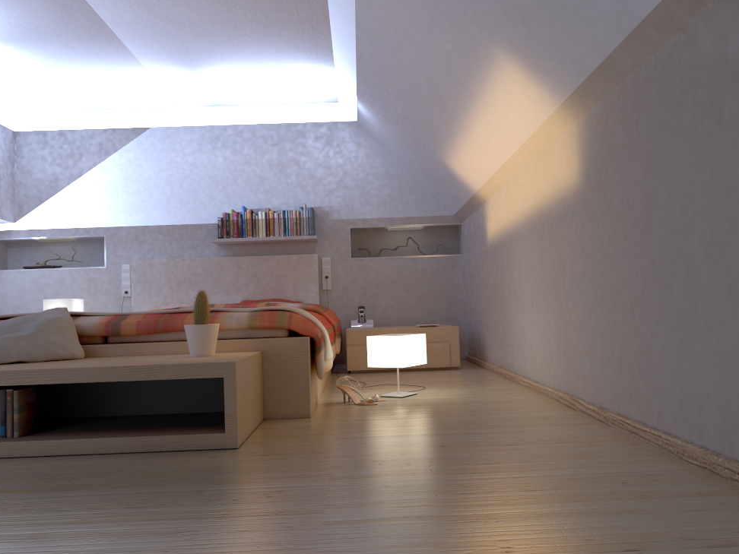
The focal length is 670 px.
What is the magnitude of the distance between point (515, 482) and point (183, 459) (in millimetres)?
1098

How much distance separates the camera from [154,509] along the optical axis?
1655 millimetres

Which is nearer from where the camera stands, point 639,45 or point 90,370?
point 639,45

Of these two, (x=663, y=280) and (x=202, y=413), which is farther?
(x=202, y=413)

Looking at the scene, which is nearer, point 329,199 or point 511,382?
point 511,382

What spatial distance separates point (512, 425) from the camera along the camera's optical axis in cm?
264

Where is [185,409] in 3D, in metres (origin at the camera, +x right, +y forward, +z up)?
(-0.79, 2.91, -0.57)

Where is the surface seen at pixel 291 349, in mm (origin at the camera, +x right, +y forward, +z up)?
(-349, 3027, -324)

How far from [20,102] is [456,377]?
14.5 ft

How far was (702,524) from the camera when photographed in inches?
54.6

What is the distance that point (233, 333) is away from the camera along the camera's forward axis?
10.3 ft

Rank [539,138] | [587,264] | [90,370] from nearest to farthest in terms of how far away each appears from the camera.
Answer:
[90,370]
[587,264]
[539,138]

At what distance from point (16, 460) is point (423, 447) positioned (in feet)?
4.55

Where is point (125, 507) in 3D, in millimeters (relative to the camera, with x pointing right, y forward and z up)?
(-608, 1685, -575)

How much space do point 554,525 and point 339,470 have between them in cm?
75

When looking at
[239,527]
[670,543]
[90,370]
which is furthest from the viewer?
[90,370]

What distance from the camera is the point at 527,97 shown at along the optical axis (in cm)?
305

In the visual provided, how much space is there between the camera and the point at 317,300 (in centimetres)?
596

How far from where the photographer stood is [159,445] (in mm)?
2364

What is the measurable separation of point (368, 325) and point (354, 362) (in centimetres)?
73

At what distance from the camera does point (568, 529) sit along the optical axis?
1392mm

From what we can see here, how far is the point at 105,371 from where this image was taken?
237cm

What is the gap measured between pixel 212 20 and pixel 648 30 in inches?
122
